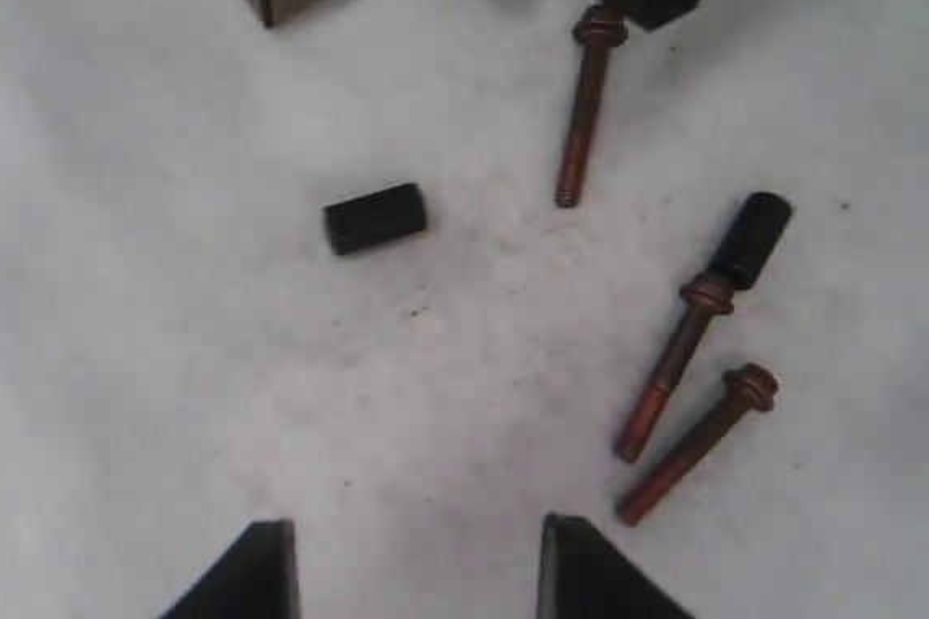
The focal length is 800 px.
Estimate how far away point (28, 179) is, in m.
0.268
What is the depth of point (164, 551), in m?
0.262
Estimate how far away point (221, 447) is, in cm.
26.8
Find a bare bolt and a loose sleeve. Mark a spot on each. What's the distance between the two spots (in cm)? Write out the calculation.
Bare bolt: pixel (583, 111), depth ≈ 29.6 cm
Loose sleeve: pixel (372, 218), depth ≈ 27.1 cm
Gap in the image plane ≈ 8.8 cm
Depth gap = 29.6 - 27.1 = 2.5 cm
Total distance = √(gap in the image plane² + depth gap²) = √(8.8² + 2.5²) = 9.1 cm
